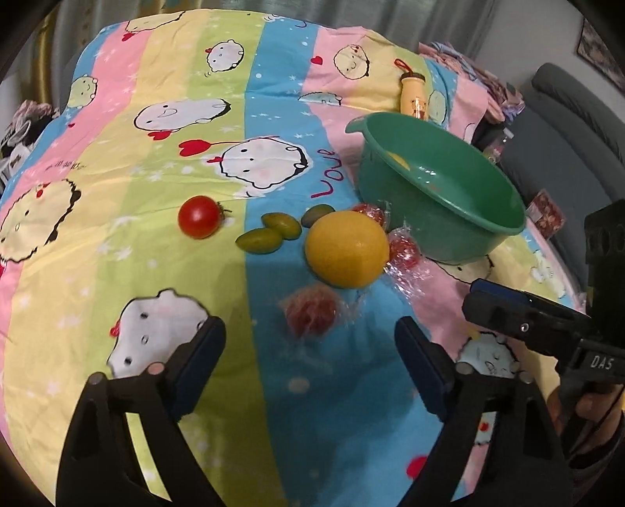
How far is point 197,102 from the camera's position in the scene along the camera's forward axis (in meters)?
0.329

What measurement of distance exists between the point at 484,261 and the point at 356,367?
206mm

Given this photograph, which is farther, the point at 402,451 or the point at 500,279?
the point at 500,279

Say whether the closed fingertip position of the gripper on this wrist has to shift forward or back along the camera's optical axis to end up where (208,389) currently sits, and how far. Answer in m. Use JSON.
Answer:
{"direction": "back", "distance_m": 0.023}

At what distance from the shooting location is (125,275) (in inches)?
5.27

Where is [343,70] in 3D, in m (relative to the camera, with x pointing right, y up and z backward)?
(0.065, 0.406, -0.407)

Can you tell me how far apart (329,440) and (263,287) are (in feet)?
0.351

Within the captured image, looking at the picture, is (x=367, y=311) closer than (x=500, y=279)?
Yes

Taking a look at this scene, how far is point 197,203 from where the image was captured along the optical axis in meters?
0.159

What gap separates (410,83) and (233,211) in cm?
53.5

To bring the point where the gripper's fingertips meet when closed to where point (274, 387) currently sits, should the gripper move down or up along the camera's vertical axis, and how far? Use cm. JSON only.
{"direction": "down", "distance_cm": 3.9}

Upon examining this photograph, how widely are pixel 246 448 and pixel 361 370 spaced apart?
0.271 ft

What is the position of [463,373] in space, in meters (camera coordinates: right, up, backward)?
(0.050, -0.040, -0.062)

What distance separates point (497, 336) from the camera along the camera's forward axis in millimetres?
167

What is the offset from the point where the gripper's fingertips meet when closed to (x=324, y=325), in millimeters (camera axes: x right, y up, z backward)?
(7, -5, -1)

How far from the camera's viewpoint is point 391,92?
472mm

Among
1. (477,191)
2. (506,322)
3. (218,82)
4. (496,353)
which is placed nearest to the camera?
(506,322)

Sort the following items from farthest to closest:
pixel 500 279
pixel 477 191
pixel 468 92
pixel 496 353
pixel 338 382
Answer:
pixel 468 92 > pixel 477 191 > pixel 500 279 > pixel 496 353 > pixel 338 382

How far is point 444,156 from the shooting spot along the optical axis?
11.20 inches

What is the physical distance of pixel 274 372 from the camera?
0.124 m

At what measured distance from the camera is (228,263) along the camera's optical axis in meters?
0.164

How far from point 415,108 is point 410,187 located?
43.4cm

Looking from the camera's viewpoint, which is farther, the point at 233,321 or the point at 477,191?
the point at 477,191

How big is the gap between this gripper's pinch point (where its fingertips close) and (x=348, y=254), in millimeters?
44

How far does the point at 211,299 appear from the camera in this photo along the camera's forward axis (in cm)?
14.5

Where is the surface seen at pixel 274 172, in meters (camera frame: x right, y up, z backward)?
(-0.041, 0.087, -0.240)

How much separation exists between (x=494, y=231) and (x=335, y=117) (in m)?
0.335
